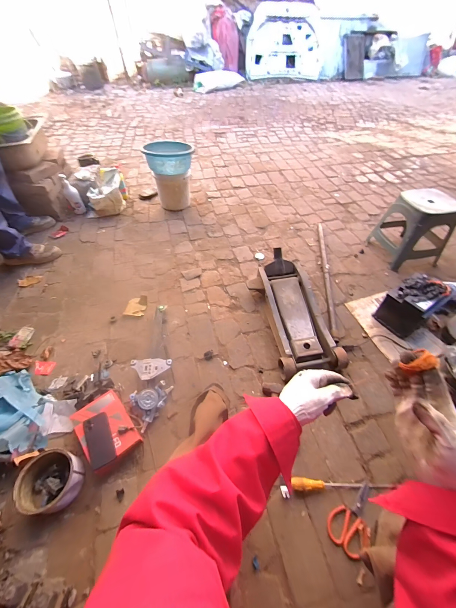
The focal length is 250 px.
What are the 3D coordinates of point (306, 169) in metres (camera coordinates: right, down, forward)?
(0.654, -1.128, 2.058)

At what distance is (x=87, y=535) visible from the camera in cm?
68.1

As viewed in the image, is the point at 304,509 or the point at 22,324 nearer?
the point at 304,509

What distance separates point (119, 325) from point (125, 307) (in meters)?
0.101

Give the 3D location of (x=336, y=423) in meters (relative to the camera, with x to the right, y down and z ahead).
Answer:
(0.396, 0.434, 0.893)

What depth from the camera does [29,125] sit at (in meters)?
1.494

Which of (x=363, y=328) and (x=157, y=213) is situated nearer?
(x=363, y=328)

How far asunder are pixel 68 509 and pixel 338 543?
785mm

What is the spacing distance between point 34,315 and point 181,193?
1.122m

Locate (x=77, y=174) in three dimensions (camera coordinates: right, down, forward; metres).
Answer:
(-1.043, -0.895, 1.704)

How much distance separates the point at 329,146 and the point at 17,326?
2.685 metres

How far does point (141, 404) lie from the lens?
867 millimetres

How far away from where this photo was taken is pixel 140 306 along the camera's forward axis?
1212 millimetres

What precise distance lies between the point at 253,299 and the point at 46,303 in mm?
1053

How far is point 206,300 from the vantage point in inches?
48.90

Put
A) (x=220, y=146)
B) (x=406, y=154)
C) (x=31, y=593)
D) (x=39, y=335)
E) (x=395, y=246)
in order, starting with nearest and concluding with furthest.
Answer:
(x=31, y=593) → (x=39, y=335) → (x=395, y=246) → (x=406, y=154) → (x=220, y=146)

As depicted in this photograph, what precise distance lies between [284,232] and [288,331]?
79.3 centimetres

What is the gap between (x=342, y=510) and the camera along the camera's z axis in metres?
0.736

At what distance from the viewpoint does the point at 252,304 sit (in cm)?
122.4

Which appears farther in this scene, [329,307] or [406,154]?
[406,154]

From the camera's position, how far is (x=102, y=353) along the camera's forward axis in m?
1.062

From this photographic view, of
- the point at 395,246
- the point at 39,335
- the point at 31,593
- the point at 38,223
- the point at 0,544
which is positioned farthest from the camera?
the point at 38,223

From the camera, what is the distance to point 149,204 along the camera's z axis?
1.791m
